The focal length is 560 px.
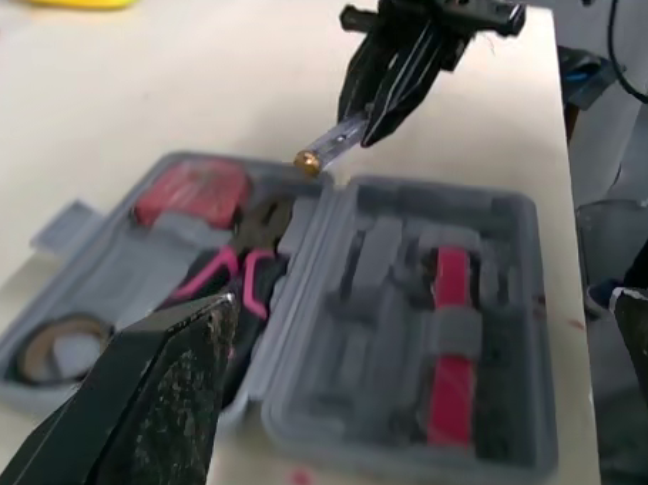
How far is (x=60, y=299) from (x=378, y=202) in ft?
0.590

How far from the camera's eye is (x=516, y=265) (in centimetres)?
29.8

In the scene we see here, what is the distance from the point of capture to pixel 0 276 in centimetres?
30.3

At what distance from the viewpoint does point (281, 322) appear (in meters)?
0.259

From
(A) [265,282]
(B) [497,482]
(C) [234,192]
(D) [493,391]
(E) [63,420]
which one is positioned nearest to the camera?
(E) [63,420]

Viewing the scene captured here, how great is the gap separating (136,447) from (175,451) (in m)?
0.012

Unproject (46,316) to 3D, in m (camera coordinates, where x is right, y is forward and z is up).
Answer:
(-0.126, 0.265, -0.034)

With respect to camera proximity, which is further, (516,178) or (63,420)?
(516,178)

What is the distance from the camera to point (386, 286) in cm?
28.5

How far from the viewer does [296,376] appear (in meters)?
0.238

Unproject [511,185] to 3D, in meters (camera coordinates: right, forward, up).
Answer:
(0.131, 0.379, 0.039)

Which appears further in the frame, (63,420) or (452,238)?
(452,238)

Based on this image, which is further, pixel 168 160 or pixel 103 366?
pixel 168 160

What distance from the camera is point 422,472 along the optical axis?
20.3 cm

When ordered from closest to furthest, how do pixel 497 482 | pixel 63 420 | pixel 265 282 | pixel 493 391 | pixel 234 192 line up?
pixel 63 420 → pixel 497 482 → pixel 493 391 → pixel 265 282 → pixel 234 192

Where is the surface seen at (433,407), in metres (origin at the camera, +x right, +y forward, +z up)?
(0.045, 0.226, -0.068)

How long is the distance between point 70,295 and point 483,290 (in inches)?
7.97

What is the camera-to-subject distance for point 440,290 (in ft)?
0.900

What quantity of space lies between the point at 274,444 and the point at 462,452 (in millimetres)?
75

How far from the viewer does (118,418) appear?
6.2 centimetres

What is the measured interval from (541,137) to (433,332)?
251 mm

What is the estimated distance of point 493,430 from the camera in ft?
0.730

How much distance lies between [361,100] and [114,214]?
0.153 meters
